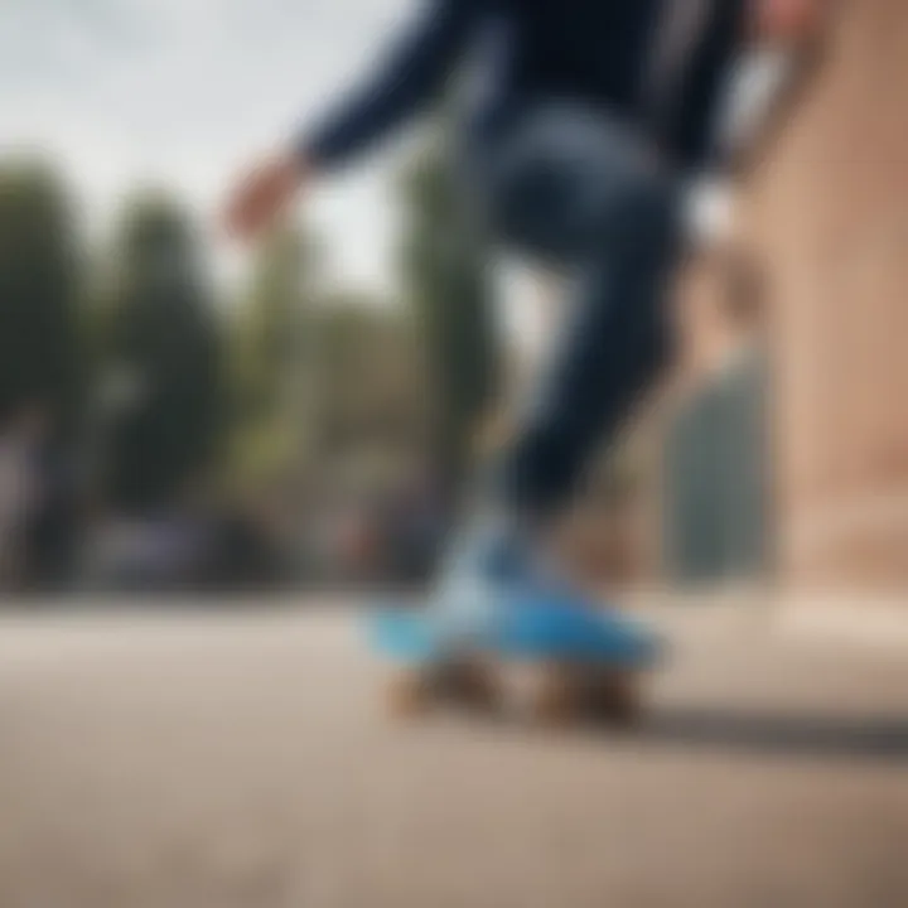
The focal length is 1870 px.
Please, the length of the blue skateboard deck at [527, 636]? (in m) 0.56 m
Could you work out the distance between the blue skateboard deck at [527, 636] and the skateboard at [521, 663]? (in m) 0.13 m
